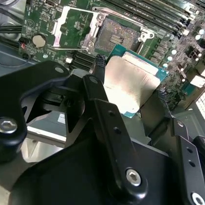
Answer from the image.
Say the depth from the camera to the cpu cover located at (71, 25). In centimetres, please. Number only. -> 29.6
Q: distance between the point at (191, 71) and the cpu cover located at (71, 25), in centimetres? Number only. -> 21.1
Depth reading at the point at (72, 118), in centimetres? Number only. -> 11.0
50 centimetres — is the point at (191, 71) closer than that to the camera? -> yes
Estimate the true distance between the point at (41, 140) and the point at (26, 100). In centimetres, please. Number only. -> 15.8
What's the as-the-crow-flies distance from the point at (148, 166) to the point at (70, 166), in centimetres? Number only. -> 3.3
